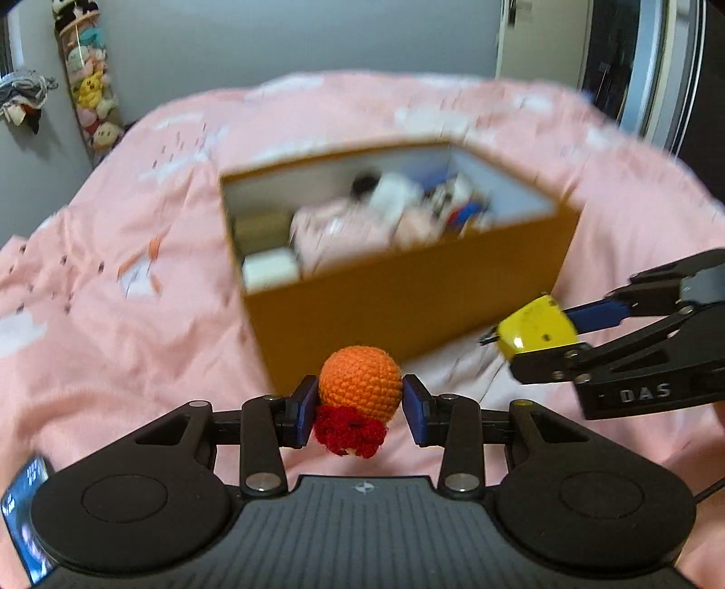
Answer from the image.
closer one (pixel (x=352, y=228), pixel (x=524, y=220)) ... pixel (x=524, y=220)
pixel of the open orange box ... (x=408, y=299)
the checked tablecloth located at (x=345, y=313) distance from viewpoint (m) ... no checked tablecloth visible
orange crochet ball position in the image ... (x=360, y=383)
camera depth of the pink bed located at (x=113, y=345) (m) ... 0.241
